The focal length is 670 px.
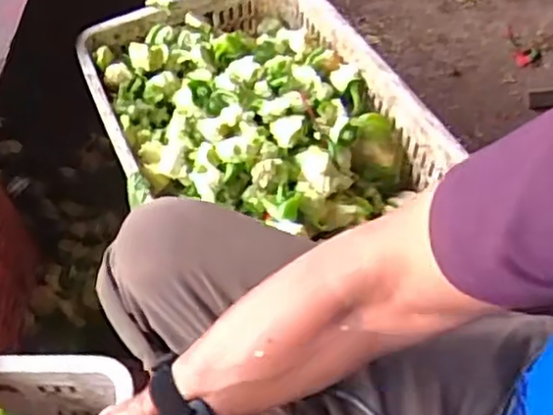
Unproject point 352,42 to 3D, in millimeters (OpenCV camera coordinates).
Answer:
(98, -220, 909)

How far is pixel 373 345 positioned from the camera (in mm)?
435

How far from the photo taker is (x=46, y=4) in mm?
1424

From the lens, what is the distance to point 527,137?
0.345 metres

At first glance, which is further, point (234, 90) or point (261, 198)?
point (234, 90)

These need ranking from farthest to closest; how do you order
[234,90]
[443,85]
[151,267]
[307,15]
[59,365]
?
1. [443,85]
2. [307,15]
3. [234,90]
4. [59,365]
5. [151,267]

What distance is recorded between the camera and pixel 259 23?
103.2 cm

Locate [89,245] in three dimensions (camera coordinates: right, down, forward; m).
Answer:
(-0.288, 0.060, 1.007)

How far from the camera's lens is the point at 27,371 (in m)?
0.643

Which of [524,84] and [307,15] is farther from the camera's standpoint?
[524,84]

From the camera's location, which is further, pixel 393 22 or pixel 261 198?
pixel 393 22

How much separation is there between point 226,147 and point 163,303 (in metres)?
0.310

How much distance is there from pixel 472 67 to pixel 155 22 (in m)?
0.580

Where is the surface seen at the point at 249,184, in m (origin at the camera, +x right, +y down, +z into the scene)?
(-0.034, -0.028, 0.806)

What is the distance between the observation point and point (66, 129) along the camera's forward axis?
1155 mm

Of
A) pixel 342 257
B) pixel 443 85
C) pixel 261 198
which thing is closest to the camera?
pixel 342 257

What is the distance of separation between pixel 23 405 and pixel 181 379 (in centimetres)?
36.0

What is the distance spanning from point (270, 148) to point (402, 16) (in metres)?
0.620

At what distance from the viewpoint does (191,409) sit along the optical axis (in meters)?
0.445

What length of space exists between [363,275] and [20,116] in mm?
912

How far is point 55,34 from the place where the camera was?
3.874ft

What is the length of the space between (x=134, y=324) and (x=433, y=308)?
0.910 ft

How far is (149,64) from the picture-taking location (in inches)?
35.05
